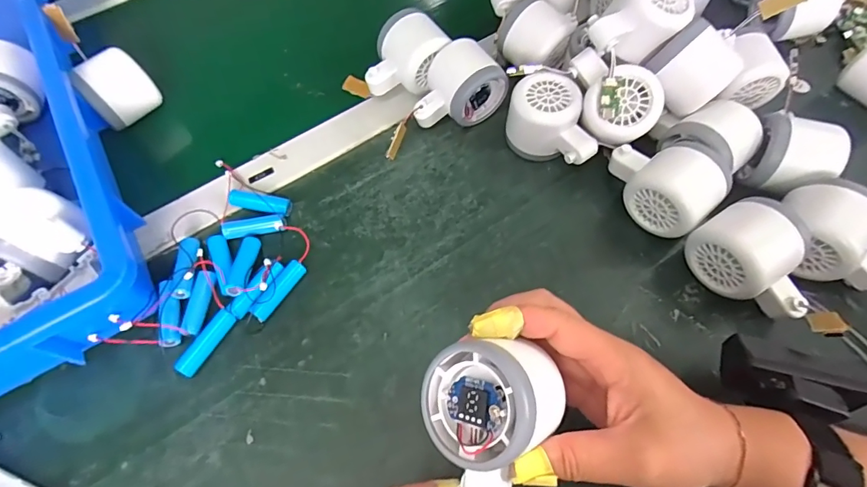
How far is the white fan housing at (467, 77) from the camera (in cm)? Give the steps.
Edges: (427, 82), (508, 82)
Physical span ≈ 7.5 cm
Span in the image = 508 − 427 = 81 px
Focal length ≈ 440 px
Depth = focal length × physical span / span in the image = 440 × 7.5 / 81 = 40.7 cm
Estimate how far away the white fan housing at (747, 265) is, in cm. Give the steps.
Edges: (684, 253), (805, 253)
Physical span ≈ 8.7 cm
Span in the image = 805 − 684 = 121 px
Depth = focal length × physical span / span in the image = 440 × 8.7 / 121 = 31.6 cm
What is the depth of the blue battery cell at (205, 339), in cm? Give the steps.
Edges: (230, 312), (180, 374)
Physical span ≈ 5.8 cm
Span in the image = √((230 − 180)² + (374 − 312)²) = 80 px
Depth = focal length × physical span / span in the image = 440 × 5.8 / 80 = 31.9 cm
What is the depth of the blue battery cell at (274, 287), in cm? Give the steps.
Edges: (300, 263), (255, 317)
Physical span ≈ 5.4 cm
Span in the image = √((300 − 255)² + (317 − 263)²) = 70 px
Depth = focal length × physical span / span in the image = 440 × 5.4 / 70 = 33.9 cm
